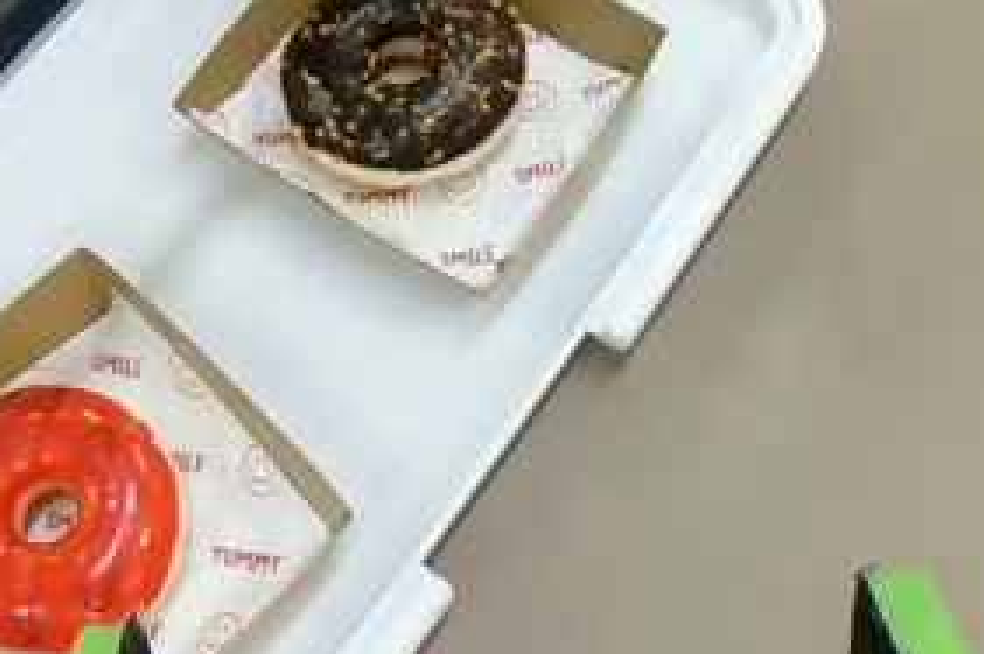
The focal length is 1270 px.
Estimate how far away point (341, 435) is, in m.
0.438
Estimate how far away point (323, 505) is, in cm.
41.2
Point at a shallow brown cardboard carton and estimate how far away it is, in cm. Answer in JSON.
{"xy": [82, 288], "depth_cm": 44.5}
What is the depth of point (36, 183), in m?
0.487
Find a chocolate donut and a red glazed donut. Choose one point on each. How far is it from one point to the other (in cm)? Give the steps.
Chocolate donut: at (400, 64), depth ≈ 48.3 cm
Red glazed donut: at (43, 445), depth ≈ 40.9 cm
Offset in the image plane ≈ 18.1 cm
Depth offset = 48.3 - 40.9 = 7.4 cm
Distance = √(offset in the image plane² + depth offset²) = √(18.1² + 7.4²) = 19.6 cm
